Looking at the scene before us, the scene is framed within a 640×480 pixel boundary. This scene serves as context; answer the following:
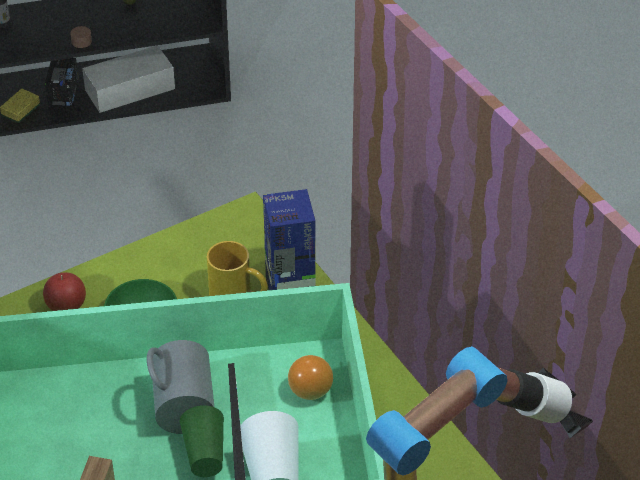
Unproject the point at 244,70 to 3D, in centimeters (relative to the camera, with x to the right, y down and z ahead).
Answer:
(-21.0, -47.2, 469.5)

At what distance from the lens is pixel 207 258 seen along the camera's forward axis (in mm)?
2756

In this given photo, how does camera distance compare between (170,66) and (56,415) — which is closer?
(56,415)

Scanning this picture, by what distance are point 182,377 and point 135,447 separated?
0.134 m

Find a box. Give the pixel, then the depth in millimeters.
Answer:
(289, 240), 2698 millimeters

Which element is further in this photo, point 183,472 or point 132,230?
point 132,230

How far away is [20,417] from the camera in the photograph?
2.637 meters

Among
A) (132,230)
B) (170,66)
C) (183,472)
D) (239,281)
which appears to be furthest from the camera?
(170,66)

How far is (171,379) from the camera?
2576 mm

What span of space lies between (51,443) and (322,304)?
477mm

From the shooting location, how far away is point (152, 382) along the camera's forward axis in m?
2.688

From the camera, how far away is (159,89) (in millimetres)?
4591

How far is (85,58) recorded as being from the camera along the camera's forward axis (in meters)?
4.732

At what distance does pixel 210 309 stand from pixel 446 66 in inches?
21.09

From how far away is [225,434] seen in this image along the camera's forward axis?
2.614 meters

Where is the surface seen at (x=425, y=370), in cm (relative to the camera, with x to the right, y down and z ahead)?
(20.0, 24.7, 318.9)

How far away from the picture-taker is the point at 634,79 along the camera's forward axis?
4667 millimetres

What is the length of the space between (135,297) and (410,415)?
0.793 meters
